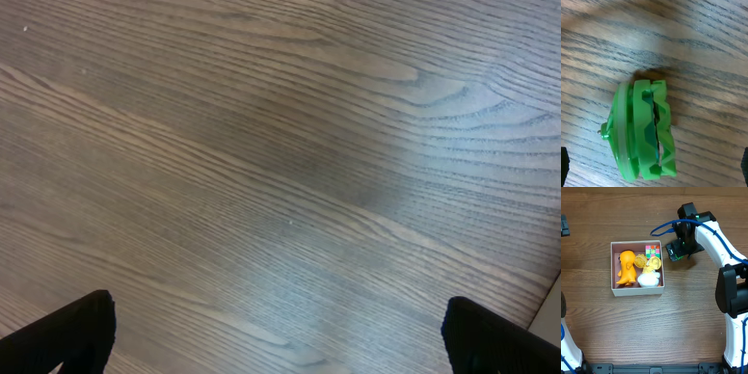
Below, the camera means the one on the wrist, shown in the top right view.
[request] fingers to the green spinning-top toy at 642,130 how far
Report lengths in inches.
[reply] 1.1
